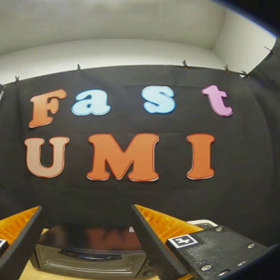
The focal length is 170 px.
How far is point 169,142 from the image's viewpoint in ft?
2.975

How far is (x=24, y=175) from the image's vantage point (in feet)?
2.953

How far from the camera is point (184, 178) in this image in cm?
87.8

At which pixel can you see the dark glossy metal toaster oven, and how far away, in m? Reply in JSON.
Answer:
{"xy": [91, 257], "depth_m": 0.360}

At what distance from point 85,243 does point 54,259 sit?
12.1 centimetres

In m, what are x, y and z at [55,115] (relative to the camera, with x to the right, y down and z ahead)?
(-0.511, -0.179, 0.941)

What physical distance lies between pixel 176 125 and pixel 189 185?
0.373 meters

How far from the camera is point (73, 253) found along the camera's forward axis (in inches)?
14.30

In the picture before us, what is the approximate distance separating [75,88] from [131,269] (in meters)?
1.095

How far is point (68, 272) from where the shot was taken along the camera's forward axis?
1.119 feet

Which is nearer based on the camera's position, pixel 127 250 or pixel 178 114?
pixel 127 250

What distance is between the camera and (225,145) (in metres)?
0.899

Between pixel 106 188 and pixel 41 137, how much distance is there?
54.0cm

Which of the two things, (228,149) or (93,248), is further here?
(228,149)

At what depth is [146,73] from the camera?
979 mm

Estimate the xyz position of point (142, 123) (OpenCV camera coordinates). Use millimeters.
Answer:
(18, -104, 926)

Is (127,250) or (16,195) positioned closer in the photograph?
(127,250)

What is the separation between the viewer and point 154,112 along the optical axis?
3.067 feet
